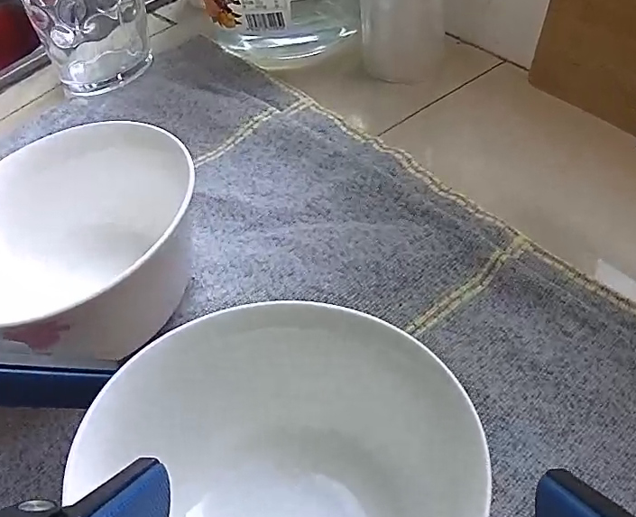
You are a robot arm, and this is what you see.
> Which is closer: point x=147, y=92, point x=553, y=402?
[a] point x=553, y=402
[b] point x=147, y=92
a
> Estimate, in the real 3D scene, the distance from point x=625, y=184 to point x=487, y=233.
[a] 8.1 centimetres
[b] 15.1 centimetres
a
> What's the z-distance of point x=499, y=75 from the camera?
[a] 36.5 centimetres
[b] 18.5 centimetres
a
